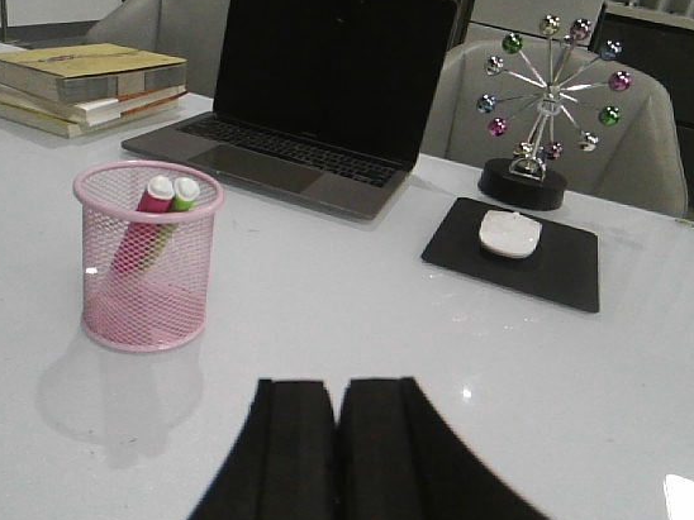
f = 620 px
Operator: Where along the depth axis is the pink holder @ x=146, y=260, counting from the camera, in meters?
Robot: approx. 0.369 m
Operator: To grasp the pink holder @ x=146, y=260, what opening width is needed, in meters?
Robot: approx. 0.076 m
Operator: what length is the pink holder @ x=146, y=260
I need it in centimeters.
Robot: approx. 12.9 cm
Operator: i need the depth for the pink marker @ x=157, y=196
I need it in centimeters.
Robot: approx. 34.6 cm
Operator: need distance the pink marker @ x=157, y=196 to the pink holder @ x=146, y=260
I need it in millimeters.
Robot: approx. 44 mm
